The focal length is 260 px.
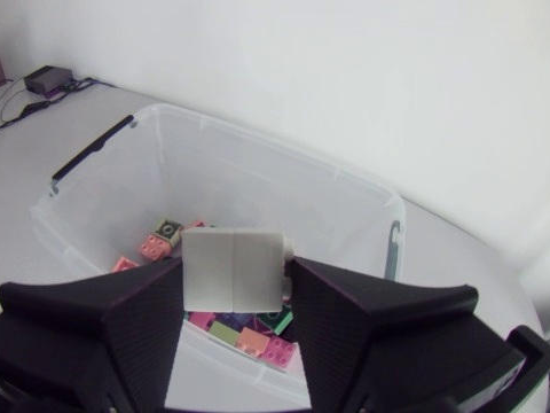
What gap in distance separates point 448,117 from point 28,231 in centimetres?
74.5

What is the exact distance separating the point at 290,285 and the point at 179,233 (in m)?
0.27

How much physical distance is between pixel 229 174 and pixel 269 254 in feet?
0.61

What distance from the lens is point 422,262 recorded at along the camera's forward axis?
40.3 cm

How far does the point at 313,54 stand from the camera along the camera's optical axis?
0.39 m

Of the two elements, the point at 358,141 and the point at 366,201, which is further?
the point at 358,141

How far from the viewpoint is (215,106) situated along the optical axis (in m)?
0.55

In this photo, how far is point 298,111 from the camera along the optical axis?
48.4 cm

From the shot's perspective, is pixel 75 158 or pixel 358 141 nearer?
pixel 75 158

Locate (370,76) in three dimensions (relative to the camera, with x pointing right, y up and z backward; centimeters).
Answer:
(16.7, 21.4, -38.0)

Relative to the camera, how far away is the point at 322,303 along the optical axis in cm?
7.2

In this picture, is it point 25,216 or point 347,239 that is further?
point 25,216

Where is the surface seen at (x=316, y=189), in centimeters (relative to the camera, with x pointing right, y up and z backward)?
(4.1, 1.6, -25.2)

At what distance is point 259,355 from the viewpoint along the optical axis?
0.832 ft

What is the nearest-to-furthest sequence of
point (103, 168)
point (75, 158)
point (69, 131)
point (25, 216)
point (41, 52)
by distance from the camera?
point (75, 158) → point (103, 168) → point (25, 216) → point (69, 131) → point (41, 52)

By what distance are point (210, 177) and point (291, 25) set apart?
0.30m

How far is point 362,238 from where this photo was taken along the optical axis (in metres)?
0.26

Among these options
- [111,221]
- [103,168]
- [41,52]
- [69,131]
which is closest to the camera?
[103,168]

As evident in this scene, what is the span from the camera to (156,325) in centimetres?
6.6

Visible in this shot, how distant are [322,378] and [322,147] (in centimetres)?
49.0

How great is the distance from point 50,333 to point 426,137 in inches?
20.35

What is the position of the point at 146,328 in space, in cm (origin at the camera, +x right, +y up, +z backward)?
(-3.4, -3.4, -5.9)

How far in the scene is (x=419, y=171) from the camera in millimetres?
459
